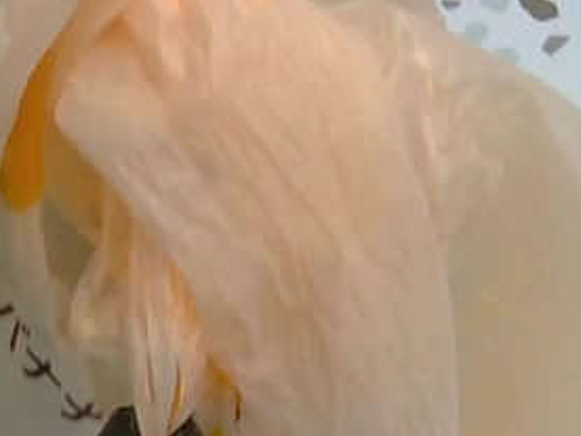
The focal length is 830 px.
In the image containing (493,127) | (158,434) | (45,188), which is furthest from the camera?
(493,127)

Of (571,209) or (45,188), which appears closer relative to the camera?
(45,188)

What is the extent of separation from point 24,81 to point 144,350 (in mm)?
48

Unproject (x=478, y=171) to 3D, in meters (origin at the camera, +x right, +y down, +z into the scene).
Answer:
(0.036, -0.008, 0.173)

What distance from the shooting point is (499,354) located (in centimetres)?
19.9

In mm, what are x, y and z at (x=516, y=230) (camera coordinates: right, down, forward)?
(47, 3, 187)

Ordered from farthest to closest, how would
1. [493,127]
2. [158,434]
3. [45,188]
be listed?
[493,127] → [45,188] → [158,434]

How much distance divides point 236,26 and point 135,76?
17mm

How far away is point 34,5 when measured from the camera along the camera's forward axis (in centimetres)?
12.9

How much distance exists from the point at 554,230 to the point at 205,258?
9.3 centimetres

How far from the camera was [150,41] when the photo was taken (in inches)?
5.03

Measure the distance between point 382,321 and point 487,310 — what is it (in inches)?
2.53

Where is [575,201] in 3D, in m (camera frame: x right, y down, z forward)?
(0.060, -0.003, 0.188)

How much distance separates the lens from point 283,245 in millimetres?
131

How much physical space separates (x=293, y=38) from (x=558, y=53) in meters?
0.288

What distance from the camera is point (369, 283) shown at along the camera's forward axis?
0.136 m

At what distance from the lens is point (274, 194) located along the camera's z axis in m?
0.130

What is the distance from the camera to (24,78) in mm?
132

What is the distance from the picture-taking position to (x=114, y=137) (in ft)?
0.413

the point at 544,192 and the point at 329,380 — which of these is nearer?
the point at 329,380

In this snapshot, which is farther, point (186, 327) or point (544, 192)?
point (544, 192)

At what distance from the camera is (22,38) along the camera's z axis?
0.427 feet

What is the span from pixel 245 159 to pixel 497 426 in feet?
0.374
